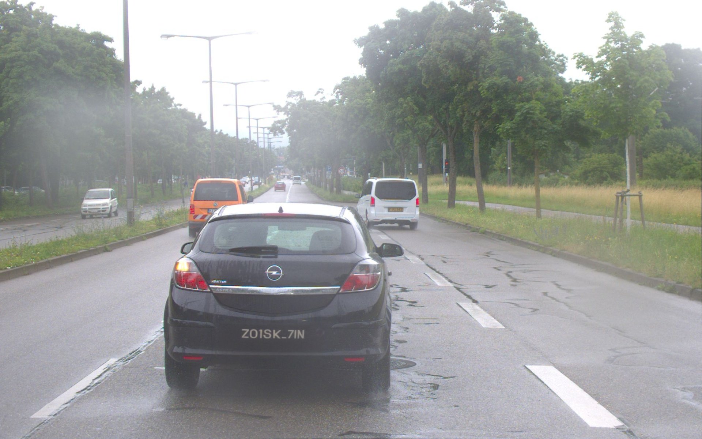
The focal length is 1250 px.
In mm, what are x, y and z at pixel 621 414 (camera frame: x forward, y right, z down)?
(8670, 1888, 1370)

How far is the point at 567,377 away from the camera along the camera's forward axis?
411 inches

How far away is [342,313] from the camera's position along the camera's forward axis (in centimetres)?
851

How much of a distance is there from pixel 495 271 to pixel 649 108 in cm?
803

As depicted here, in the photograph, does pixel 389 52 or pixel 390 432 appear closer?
pixel 390 432

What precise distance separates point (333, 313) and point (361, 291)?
0.87 feet

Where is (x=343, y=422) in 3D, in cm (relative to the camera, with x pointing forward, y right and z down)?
(824, -3, 136)

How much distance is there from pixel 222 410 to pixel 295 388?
1.76 ft

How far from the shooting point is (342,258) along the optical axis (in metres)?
8.42

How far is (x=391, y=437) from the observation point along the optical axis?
7.84 metres

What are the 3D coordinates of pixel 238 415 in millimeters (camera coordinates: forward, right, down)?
(8278, -725, 1315)

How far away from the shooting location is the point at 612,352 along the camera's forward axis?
12080 millimetres

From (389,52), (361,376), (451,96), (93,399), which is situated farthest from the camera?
(389,52)

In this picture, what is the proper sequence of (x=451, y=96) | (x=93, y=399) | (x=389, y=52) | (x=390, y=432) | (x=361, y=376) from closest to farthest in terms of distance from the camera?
1. (x=390, y=432)
2. (x=361, y=376)
3. (x=93, y=399)
4. (x=451, y=96)
5. (x=389, y=52)

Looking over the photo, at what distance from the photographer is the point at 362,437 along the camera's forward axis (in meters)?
8.08

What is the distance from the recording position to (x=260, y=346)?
27.1 feet

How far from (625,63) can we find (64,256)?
43.7 ft

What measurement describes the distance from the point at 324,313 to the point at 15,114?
233ft

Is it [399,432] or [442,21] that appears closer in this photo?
[399,432]

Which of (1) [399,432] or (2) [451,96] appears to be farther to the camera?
(2) [451,96]

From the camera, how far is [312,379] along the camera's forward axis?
834 centimetres

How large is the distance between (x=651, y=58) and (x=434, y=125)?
43598 millimetres

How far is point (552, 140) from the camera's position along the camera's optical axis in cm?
3867
